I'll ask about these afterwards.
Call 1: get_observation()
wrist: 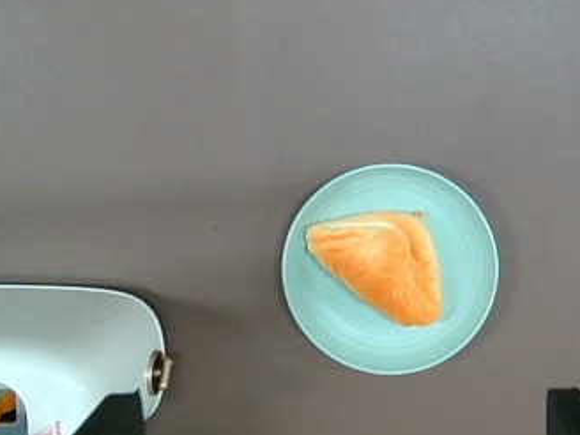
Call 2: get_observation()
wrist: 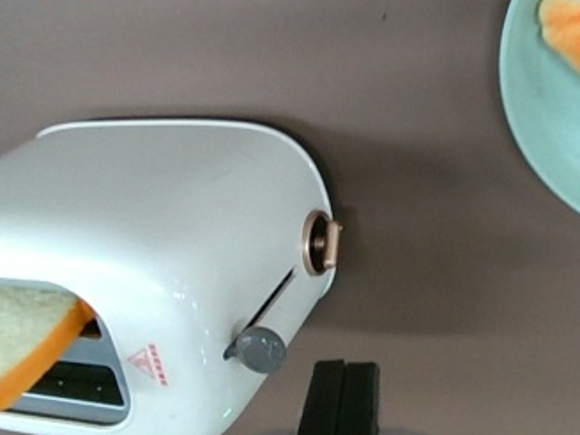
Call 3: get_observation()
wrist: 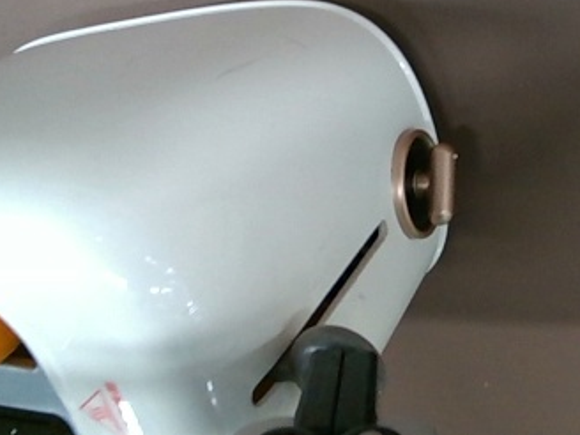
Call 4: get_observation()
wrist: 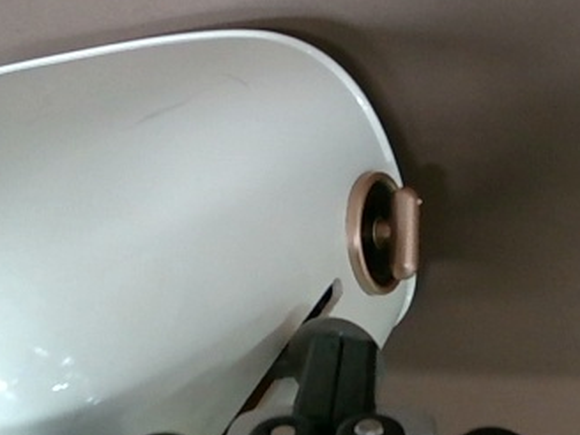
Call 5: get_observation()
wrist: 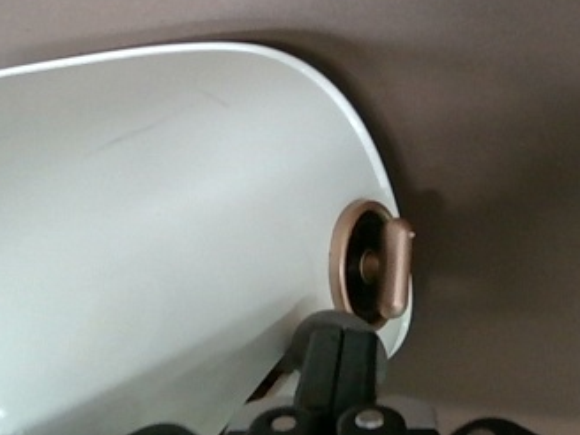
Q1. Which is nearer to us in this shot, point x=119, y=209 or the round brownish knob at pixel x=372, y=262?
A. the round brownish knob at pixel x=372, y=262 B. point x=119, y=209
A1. B

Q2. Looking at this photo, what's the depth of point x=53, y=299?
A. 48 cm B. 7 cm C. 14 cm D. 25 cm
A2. C

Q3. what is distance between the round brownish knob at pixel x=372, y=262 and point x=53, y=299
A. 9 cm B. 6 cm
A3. A

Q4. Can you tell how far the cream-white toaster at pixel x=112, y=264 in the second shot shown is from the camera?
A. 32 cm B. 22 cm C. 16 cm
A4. A

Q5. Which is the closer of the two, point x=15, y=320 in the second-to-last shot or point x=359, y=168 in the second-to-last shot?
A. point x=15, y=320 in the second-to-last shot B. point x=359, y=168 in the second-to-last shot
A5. A

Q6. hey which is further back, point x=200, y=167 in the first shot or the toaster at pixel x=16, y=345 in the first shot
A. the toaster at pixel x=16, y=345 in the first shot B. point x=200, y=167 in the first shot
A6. B

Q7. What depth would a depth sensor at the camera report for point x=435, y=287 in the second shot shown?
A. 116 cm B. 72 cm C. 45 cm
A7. C

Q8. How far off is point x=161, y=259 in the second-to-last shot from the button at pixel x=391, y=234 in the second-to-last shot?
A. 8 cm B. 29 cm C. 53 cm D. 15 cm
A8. A

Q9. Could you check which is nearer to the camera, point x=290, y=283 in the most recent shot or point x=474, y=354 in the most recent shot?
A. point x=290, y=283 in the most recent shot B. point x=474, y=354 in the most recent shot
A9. A

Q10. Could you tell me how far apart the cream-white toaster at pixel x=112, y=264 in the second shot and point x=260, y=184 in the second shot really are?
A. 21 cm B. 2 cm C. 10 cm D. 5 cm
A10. C

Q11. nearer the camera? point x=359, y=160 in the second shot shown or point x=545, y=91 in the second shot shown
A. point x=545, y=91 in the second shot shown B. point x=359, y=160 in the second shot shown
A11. A

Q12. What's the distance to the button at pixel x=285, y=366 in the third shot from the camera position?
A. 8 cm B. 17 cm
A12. B

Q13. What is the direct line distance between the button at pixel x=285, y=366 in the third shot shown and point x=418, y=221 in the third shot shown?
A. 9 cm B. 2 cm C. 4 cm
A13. A

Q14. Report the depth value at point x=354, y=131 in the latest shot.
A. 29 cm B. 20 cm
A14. B

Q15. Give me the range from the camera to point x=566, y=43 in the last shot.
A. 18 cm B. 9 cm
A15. A

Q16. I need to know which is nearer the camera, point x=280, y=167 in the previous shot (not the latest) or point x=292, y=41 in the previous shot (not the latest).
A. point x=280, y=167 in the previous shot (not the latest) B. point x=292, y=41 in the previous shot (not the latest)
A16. A

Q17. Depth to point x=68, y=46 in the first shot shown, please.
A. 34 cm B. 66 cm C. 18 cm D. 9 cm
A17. B

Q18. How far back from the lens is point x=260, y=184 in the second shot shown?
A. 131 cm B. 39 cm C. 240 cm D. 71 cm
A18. B

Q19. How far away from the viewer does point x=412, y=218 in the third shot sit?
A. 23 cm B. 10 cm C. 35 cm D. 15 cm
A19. A

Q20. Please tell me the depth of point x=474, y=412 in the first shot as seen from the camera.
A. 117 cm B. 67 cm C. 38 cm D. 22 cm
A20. B

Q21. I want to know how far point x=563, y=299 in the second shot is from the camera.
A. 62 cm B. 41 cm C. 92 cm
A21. B

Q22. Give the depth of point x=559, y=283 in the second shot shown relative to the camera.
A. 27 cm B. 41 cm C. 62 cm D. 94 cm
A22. B

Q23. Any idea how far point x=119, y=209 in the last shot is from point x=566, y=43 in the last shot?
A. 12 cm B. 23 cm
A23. A

